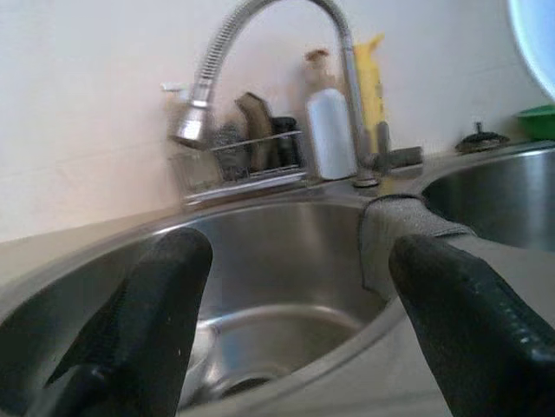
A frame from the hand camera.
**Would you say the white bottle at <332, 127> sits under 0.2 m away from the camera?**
No.

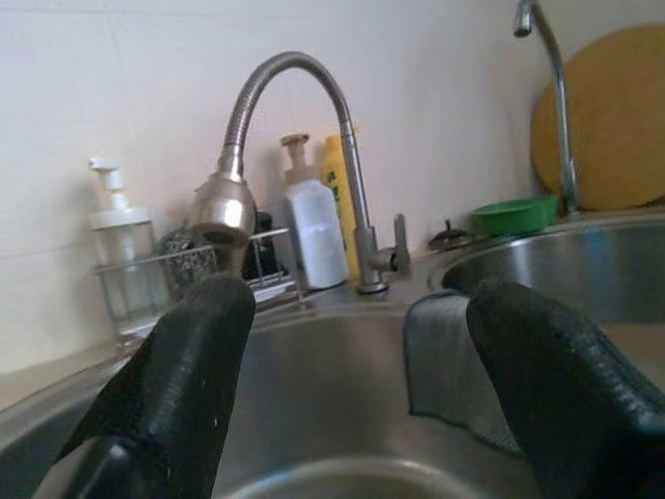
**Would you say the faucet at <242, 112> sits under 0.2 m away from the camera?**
No.

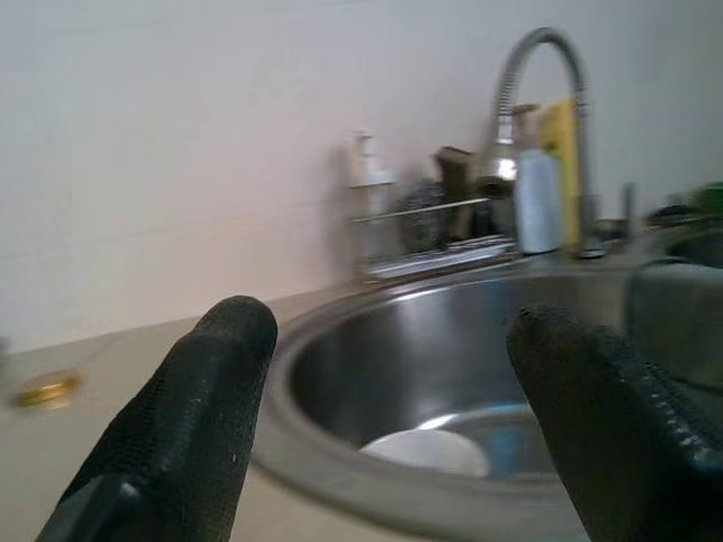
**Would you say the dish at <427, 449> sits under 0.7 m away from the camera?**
Yes.

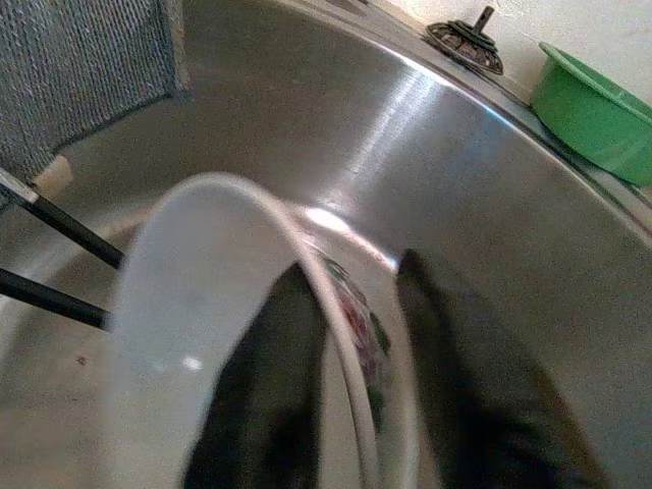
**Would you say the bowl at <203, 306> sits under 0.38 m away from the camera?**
Yes.

